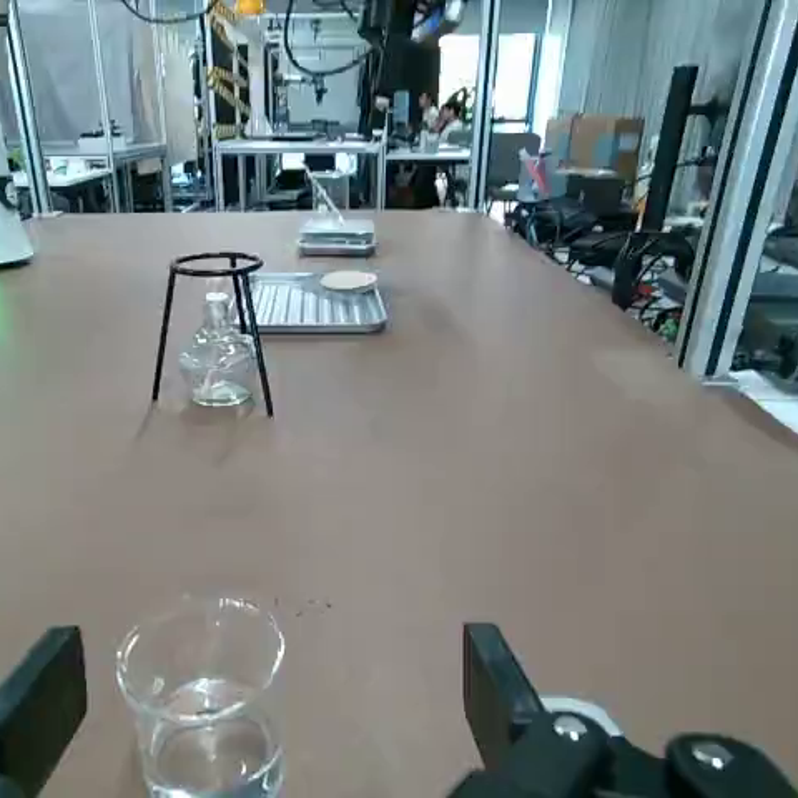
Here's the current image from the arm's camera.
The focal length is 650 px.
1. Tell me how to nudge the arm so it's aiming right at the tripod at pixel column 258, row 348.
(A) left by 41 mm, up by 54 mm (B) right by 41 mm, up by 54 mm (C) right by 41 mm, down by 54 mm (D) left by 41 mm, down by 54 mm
A
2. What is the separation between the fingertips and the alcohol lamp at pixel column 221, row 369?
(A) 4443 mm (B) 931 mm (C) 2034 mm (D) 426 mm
D
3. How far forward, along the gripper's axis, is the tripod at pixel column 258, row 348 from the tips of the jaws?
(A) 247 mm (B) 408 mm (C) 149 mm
B
